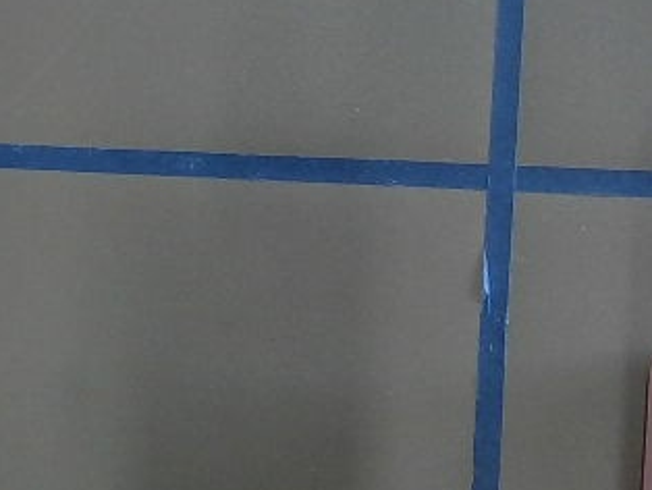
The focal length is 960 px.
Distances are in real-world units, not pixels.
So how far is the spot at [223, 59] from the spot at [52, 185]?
86 mm

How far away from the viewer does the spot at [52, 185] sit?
385 mm

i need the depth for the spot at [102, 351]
379 mm

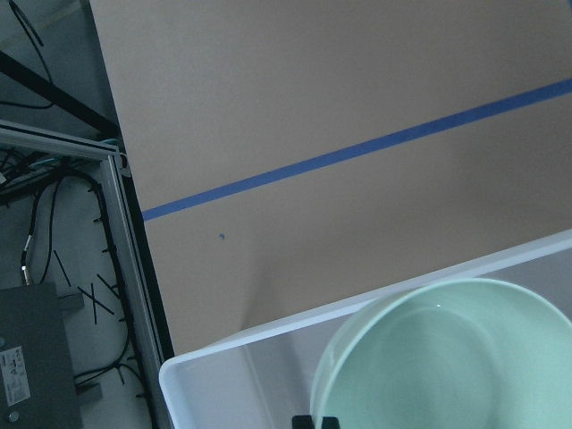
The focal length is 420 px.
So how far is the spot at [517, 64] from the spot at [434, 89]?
60 mm

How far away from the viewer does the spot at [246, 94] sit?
369 mm

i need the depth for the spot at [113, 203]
1175 mm

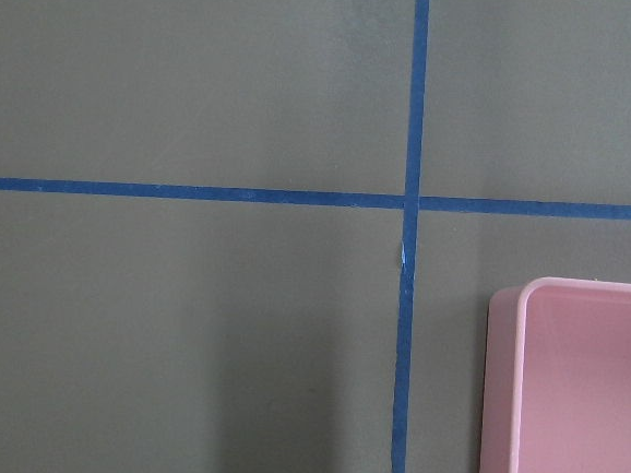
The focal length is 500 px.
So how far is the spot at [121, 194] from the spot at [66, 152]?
60 mm

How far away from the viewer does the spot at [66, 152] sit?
400 mm

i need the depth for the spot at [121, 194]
393 mm

